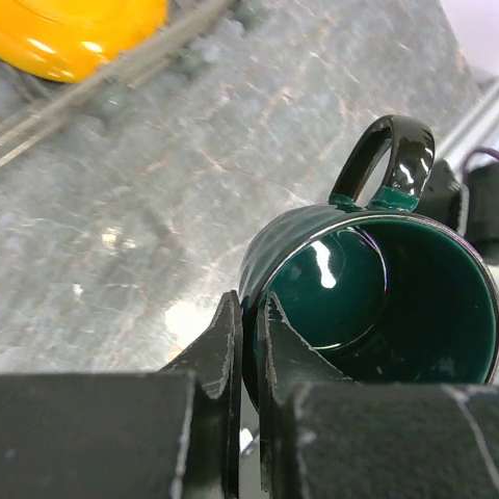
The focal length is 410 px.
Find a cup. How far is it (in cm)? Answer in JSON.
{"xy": [379, 286], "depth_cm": 19.0}
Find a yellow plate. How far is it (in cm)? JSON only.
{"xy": [58, 41], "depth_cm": 26.4}
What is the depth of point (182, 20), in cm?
23.7
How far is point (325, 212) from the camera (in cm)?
13.6
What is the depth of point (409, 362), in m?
0.169
